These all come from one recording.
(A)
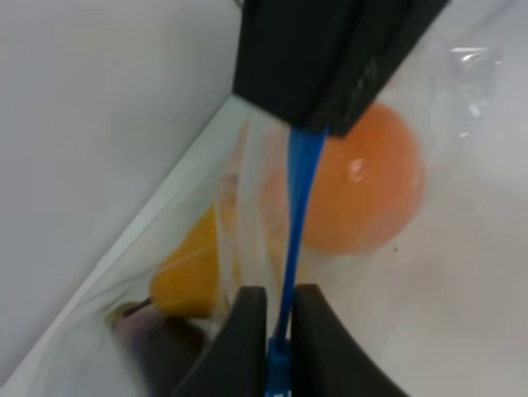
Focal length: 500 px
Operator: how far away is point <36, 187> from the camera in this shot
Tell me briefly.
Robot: Roughly 39.7 cm from the viewpoint.
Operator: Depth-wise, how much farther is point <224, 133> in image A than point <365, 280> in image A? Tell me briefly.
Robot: Roughly 15.6 cm.
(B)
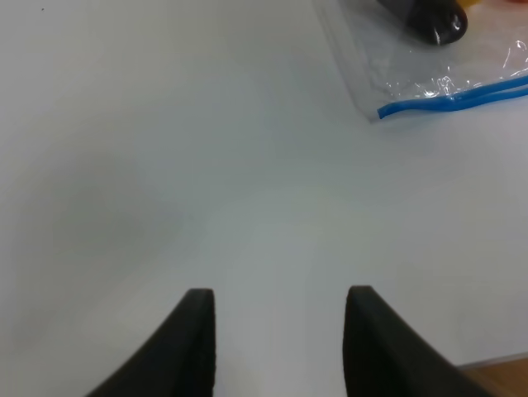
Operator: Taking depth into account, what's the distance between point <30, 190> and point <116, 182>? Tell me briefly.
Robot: Around 7.9 cm, point to point.
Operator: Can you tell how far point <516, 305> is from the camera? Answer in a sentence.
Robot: It's roughly 40.8 cm from the lens.
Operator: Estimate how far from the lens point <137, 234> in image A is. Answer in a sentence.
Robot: The depth is 45.0 cm.
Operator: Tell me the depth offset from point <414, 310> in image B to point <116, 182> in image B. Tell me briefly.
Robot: Around 7.1 cm, I think.
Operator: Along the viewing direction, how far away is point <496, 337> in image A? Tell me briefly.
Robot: Depth: 24.2 cm.
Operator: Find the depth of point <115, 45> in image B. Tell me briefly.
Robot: Approximately 57.8 cm.
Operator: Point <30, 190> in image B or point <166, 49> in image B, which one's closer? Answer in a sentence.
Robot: That's point <30, 190> in image B.
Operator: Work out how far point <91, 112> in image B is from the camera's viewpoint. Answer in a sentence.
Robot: It's about 52.3 cm away.
